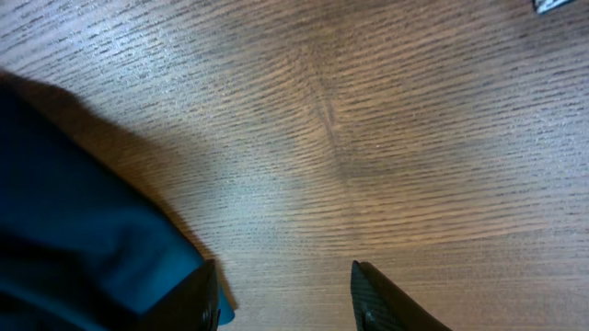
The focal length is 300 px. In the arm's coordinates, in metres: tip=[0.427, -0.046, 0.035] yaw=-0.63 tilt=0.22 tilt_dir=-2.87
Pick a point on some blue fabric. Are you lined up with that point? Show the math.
Blue fabric: at (97, 256)
Going straight down, the gripper lands at: (305, 189)
Gap right in the image ≈ -0.119 m
Gap up in the image ≈ -0.059 m
Image right, in the arm's axes = (cos(yaw), sin(yaw)) = (cos(-0.63), sin(-0.63)) = (0.808, -0.589)
Image up, in the arm's axes = (-sin(yaw), cos(yaw)) = (0.589, 0.808)
Move = gap right · image right + gap up · image up = -0.119 · (0.808, -0.589) + (-0.059) · (0.589, 0.808) = (-0.131, 0.022) m
New position = tip + move = (0.427, -0.046) + (-0.131, 0.022) = (0.296, -0.024) m
Length of the move = √((-0.131)² + 0.022²) = 0.133 m
Lined up (within 0.02 m)? 0.133 ≥ 0.02, so no
